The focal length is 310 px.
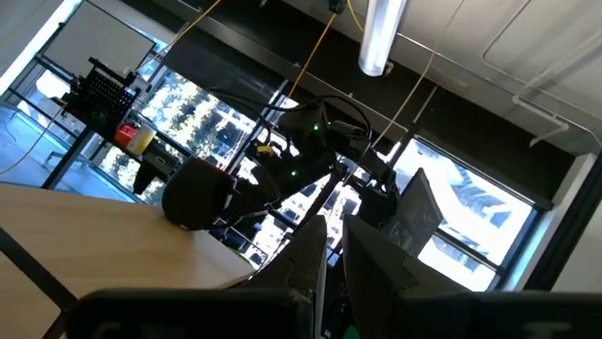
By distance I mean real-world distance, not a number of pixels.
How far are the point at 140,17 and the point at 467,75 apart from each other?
3.733 meters

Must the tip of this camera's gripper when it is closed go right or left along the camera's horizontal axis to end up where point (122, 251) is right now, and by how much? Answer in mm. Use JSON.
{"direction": "left", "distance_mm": 193}

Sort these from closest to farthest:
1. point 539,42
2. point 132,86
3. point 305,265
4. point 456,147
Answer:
point 305,265, point 132,86, point 539,42, point 456,147

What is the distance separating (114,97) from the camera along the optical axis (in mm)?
2059

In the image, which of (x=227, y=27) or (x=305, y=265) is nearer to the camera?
(x=305, y=265)

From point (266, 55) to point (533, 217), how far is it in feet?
11.197

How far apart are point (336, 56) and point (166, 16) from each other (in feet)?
6.814

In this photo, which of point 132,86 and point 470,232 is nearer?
point 132,86

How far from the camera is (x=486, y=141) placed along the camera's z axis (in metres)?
3.220

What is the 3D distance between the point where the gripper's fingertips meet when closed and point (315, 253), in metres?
0.036

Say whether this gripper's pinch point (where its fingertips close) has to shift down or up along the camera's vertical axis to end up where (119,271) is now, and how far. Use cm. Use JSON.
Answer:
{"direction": "down", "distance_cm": 6.9}

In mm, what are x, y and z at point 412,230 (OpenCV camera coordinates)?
(475, 251, 1326)

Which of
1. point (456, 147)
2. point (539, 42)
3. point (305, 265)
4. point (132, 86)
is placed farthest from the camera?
point (456, 147)

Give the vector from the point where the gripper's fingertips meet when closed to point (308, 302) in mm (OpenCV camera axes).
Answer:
(-9, 0, -66)

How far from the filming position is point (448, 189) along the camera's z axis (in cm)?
330.5

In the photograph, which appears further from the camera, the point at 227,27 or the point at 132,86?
the point at 227,27

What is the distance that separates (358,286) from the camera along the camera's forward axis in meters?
0.081

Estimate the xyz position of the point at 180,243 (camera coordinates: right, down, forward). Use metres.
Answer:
(-0.173, 0.099, 0.425)

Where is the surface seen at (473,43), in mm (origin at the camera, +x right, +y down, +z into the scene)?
(1484, -1126, 2636)

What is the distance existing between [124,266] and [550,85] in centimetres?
335.7

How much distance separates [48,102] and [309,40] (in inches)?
117.13

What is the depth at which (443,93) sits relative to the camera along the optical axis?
3302 millimetres

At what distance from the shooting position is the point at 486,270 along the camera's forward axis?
3.225 metres

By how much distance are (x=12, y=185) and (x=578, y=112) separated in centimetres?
364.7

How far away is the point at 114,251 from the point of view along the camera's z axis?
0.296 meters

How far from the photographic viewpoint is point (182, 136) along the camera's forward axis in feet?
11.548

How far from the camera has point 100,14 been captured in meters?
3.445
